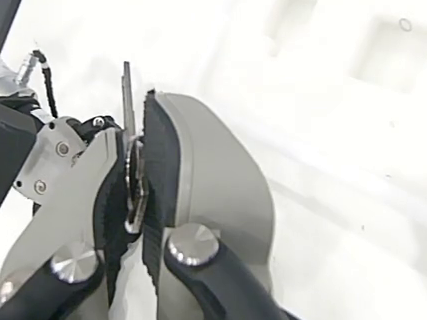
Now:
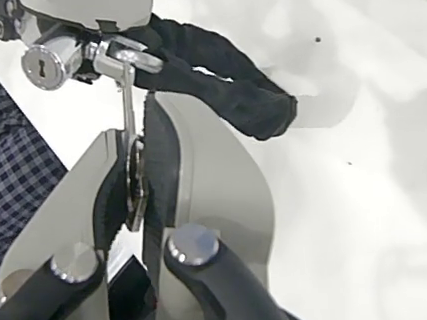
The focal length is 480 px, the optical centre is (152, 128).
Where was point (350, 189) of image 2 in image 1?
out of view
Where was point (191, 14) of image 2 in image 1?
hidden
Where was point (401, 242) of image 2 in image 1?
out of view
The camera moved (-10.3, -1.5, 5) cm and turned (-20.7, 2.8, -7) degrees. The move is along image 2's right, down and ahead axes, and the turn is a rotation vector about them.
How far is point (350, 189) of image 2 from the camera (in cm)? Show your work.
Same point in image 1: out of view, so can't triangulate
Depth by eye ≈ 39.3 cm
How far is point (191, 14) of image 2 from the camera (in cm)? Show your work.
Same point in image 1: hidden, so can't triangulate
Depth by eye ≈ 47.8 cm
